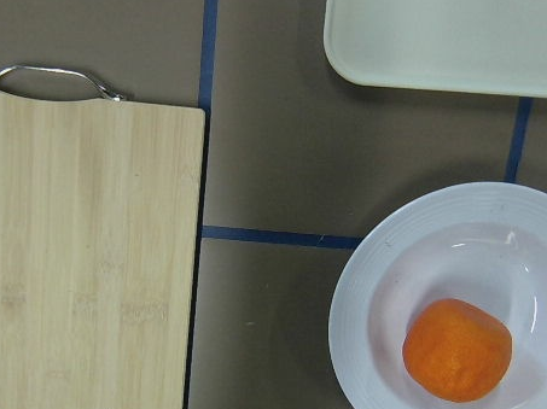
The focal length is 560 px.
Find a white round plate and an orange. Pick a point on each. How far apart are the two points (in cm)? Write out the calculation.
White round plate: at (359, 340), depth ≈ 43.6 cm
Orange: at (458, 350), depth ≈ 39.7 cm
Offset in the image plane ≈ 6.1 cm
Depth offset = 43.6 − 39.7 = 3.9 cm
Distance = √(offset in the image plane² + depth offset²) = √(6.1² + 3.9²) = 7.2 cm
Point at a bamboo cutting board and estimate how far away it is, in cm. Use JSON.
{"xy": [40, 281], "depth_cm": 44.7}
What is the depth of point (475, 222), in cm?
41.9
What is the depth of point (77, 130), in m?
0.425
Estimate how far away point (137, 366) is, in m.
0.462
